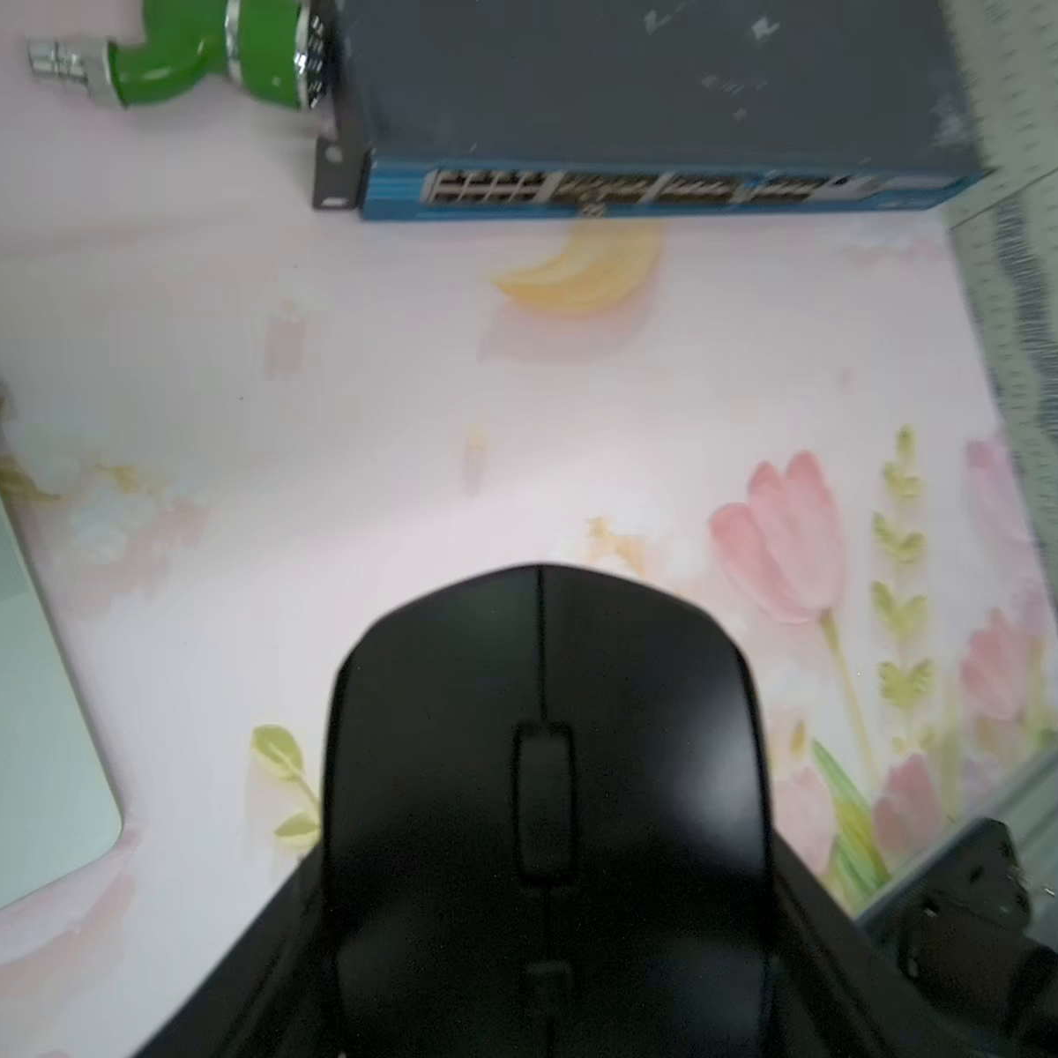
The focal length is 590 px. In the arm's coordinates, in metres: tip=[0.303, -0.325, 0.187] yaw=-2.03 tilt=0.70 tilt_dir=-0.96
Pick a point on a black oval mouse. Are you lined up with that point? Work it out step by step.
Black oval mouse: at (640, 912)
Where the gripper would land, going straight down: (549, 850)
Error right in the image ≈ 0.000 m
Error up in the image ≈ 0.004 m
Image right, in the arm's axes = (cos(yaw), sin(yaw)) = (cos(-2.03), sin(-2.03)) = (-0.443, -0.896)
Image up, in the arm's axes = (-sin(yaw), cos(yaw)) = (0.896, -0.443)
Move = error right × image right + error up × image up = 0.000 × (-0.443, -0.896) + 0.004 × (0.896, -0.443) = (0.004, -0.002) m
Target = tip + move = (0.303, -0.325) + (0.004, -0.002) = (0.307, -0.327) m
Length of the move = √(0.004² + (-0.002)²) = 0.004 m
Lined up (within 0.02 m)? 0.004 < 0.02, so yes
